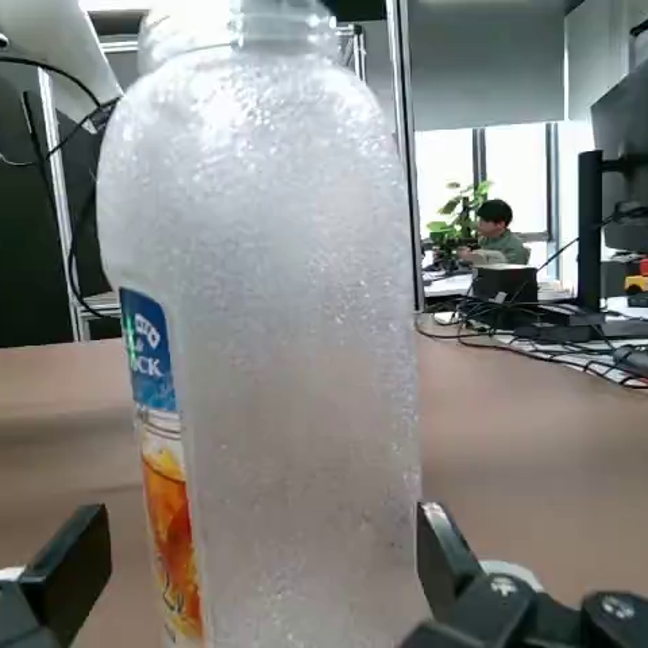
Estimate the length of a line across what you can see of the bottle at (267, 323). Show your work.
Actual span ~ 7.1 cm
Edges: (123, 333), (412, 315)
Apparent span = sqrt((412 - 123)**2 + (333 - 315)**2) = 290 px
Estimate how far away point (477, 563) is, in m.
0.11
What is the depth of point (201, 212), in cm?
11.0
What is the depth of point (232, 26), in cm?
11.8
